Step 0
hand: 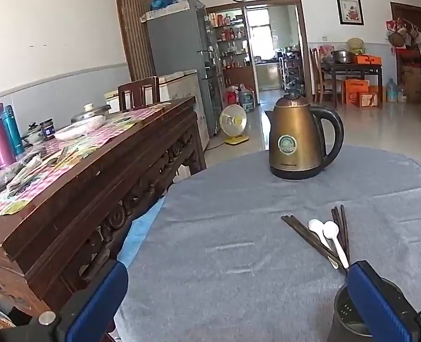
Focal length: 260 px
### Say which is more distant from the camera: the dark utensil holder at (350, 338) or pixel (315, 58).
pixel (315, 58)

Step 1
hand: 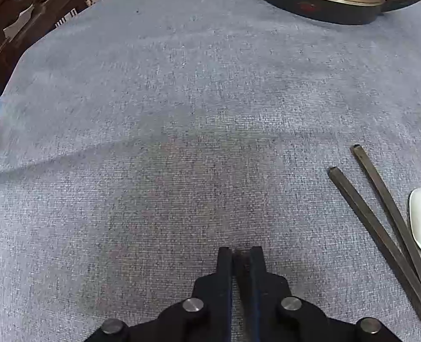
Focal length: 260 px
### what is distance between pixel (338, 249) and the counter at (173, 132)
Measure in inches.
about 4.8 inches

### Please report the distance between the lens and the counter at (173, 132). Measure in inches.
about 6.5 inches

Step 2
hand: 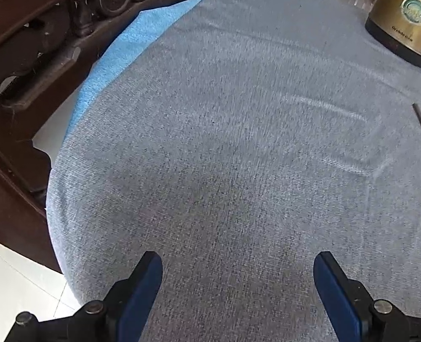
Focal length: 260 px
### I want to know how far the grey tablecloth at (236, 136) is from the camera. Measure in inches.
about 7.9 inches

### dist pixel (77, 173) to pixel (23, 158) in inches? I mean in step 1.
about 2.7 inches

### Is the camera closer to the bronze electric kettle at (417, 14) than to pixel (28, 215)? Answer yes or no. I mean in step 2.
no

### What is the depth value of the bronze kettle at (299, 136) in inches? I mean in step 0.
about 25.1 inches

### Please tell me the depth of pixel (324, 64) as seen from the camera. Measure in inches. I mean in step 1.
about 7.2 inches

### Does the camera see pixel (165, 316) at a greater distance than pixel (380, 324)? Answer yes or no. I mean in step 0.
yes

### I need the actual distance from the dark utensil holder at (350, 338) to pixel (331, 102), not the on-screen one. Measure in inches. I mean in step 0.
about 180.0 inches

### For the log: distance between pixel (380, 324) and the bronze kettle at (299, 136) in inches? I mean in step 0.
about 24.1 inches

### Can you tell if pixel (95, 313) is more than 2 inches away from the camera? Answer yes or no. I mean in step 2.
yes

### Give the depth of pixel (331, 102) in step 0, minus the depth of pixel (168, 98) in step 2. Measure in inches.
152.1 inches

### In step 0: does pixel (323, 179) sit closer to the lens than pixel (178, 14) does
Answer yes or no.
yes

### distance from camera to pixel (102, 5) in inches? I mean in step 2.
about 9.1 inches

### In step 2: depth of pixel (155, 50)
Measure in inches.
about 9.7 inches

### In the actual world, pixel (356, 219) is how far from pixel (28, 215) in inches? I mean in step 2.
about 12.3 inches

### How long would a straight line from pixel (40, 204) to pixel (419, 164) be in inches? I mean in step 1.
about 10.5 inches

